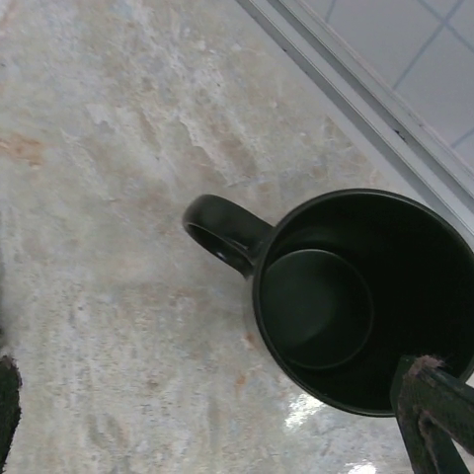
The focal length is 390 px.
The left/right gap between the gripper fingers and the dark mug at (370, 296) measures 3.8 in right.
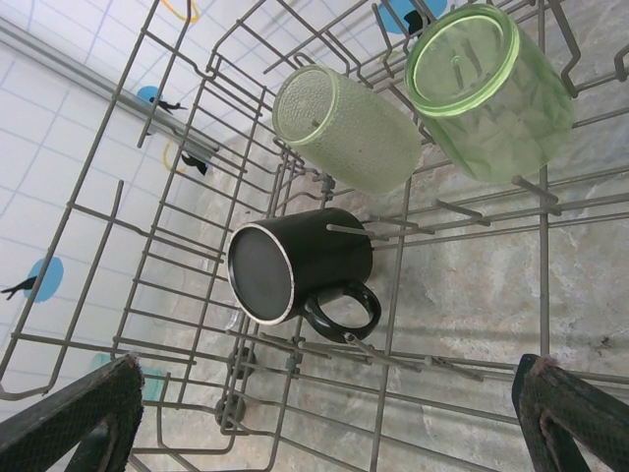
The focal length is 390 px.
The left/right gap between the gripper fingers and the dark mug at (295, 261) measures 0.8 in left.
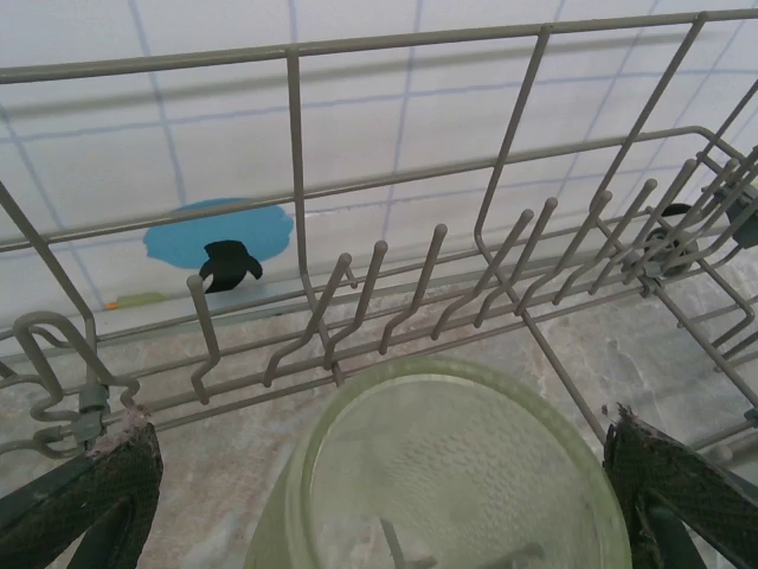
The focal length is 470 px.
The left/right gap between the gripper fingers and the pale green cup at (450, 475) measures 0.6 in right.
